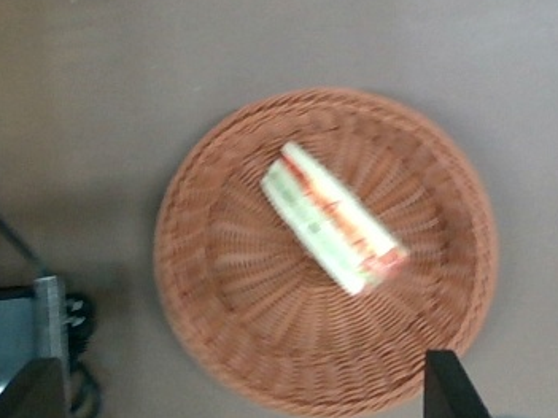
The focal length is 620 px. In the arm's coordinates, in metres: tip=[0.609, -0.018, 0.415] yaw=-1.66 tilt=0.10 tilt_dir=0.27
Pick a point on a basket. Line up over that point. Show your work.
Basket: at (310, 350)
Going straight down, the gripper lands at: (328, 181)
Gap right in the picture ≈ -0.020 m
Gap up in the picture ≈ -0.161 m
Picture right, in the arm's axes = (cos(yaw), sin(yaw)) = (cos(-1.66), sin(-1.66)) = (-0.089, -0.996)
Picture up, in the arm's axes = (-sin(yaw), cos(yaw)) = (0.996, -0.089)
Move = gap right × picture right + gap up × picture up = -0.020 × (-0.089, -0.996) + (-0.161) × (0.996, -0.089) = (-0.159, 0.034) m
Goal = tip + move = (0.609, -0.018) + (-0.159, 0.034) = (0.450, 0.016) m
Distance to move = √((-0.159)² + 0.034²) = 0.163 m
Lined up already (within 0.02 m)? 0.163 ≥ 0.02, so no
